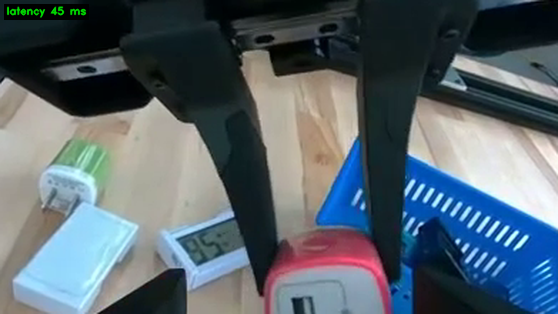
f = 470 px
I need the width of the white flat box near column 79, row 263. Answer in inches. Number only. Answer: 1.3
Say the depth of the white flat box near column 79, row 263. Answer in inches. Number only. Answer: 9.0
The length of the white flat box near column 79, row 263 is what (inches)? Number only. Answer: 2.4
